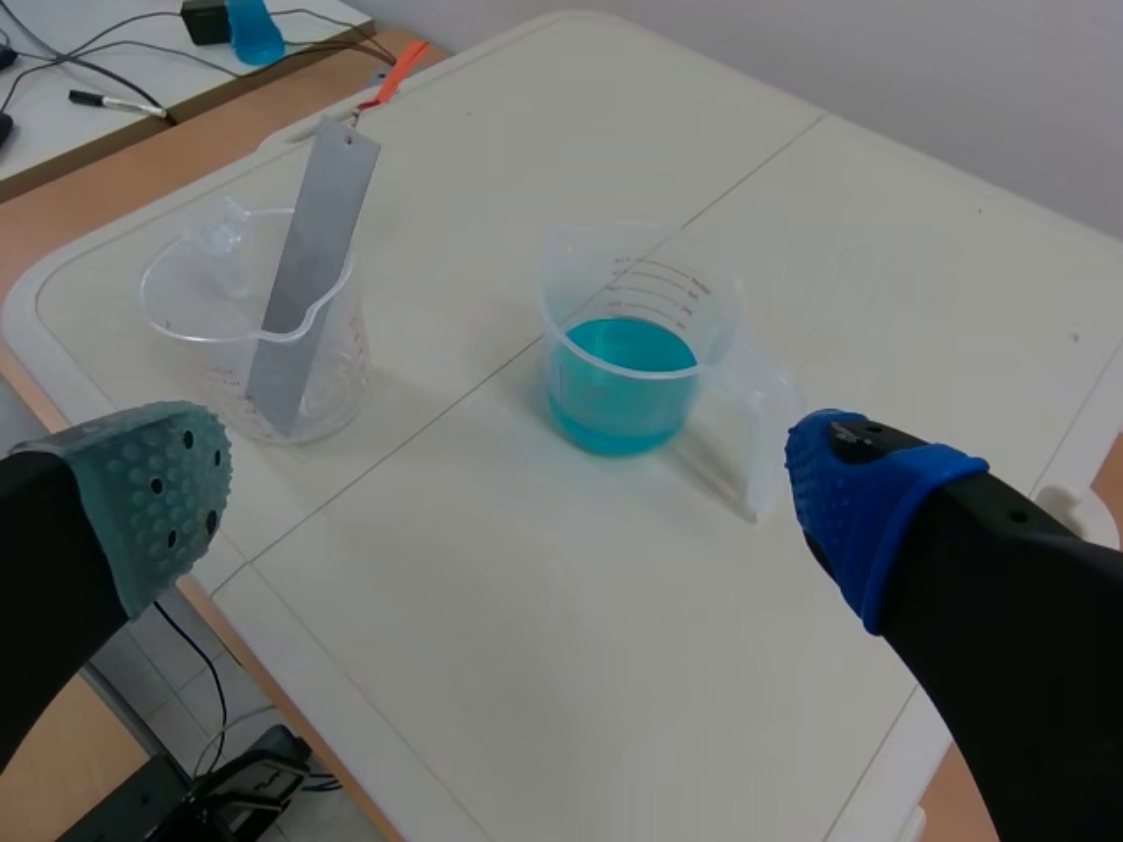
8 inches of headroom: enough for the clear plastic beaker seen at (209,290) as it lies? Yes
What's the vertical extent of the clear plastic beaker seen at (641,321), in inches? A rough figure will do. About 3 inches
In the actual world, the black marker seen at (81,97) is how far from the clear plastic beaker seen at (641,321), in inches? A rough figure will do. About 36 inches
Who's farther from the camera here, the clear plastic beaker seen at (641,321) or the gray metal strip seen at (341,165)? The clear plastic beaker
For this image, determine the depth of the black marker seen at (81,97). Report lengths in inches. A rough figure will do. About 34 inches
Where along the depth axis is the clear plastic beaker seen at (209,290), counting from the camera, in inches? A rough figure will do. About 13 inches
